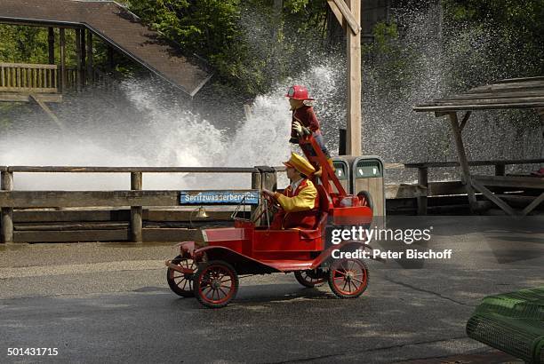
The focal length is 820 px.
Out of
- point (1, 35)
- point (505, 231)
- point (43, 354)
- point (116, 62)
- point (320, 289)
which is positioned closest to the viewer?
point (43, 354)

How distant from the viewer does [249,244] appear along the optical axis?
27.4 feet

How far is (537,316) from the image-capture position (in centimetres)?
461

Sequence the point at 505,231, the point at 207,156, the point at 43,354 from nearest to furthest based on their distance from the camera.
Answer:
the point at 43,354
the point at 505,231
the point at 207,156

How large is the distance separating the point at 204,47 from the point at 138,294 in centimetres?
1977

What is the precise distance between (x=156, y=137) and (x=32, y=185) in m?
6.10

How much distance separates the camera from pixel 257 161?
21547mm

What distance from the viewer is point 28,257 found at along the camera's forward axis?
443 inches

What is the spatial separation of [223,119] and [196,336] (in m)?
19.5

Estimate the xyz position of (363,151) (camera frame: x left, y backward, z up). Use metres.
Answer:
(-2.82, -25.27, 0.95)

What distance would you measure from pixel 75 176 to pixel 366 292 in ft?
38.4

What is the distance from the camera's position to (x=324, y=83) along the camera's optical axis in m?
27.5

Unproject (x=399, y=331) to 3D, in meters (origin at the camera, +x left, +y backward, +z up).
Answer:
(-1.13, -7.27, -1.33)

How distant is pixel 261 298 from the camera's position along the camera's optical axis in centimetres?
867

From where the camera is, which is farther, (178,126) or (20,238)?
(178,126)

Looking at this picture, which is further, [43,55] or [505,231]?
[43,55]

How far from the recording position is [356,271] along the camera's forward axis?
8.76 m

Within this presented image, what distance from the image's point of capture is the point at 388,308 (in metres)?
8.19

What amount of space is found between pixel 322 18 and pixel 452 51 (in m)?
5.07

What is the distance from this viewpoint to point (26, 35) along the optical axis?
127 ft

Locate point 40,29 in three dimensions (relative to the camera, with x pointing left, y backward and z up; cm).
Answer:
(1116, -3938, 735)

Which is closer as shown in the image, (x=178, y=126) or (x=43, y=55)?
(x=178, y=126)

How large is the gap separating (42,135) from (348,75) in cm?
1396
